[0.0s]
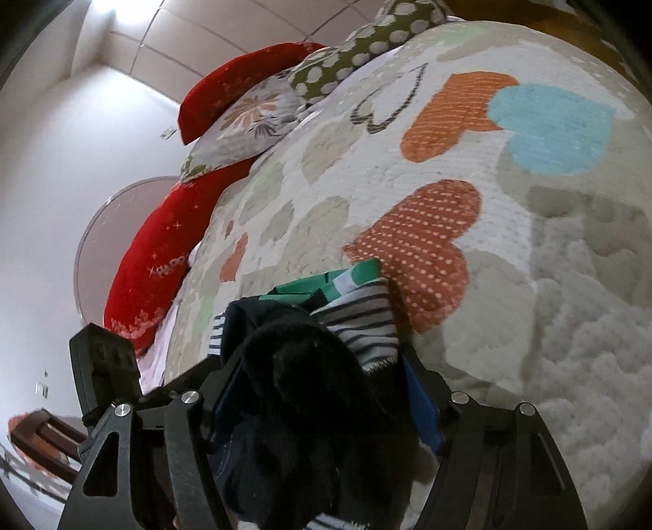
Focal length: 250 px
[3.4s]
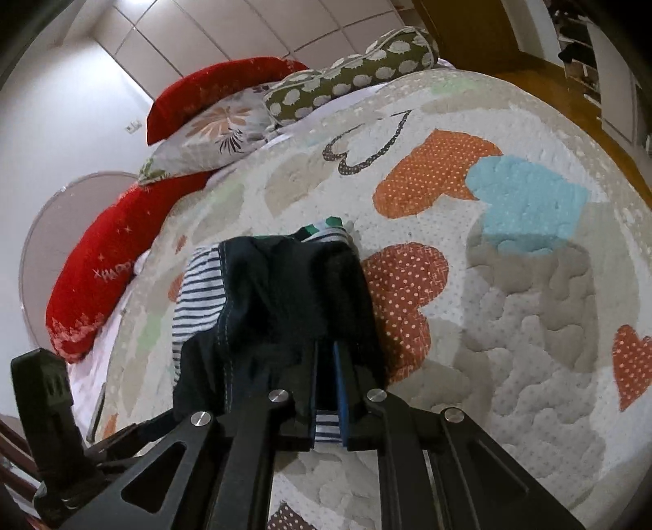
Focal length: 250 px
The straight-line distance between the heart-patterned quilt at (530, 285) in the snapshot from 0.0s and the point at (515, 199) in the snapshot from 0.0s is four centimetres.
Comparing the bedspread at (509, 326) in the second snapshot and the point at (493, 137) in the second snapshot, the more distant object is the point at (493, 137) in the second snapshot.
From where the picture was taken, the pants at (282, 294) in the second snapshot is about thirteen centimetres away.
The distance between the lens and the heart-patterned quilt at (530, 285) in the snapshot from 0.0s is seven centimetres.
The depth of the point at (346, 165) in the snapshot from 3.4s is twenty-five centimetres.
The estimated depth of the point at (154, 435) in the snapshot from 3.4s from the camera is fifteen centimetres.
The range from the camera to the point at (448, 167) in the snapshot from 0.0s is thirteen centimetres.
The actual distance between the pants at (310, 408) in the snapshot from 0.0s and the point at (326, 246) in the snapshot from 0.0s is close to thirteen centimetres.
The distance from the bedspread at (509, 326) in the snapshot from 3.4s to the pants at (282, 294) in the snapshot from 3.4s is twelve centimetres.
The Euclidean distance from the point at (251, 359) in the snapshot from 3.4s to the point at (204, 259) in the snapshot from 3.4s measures nine centimetres.
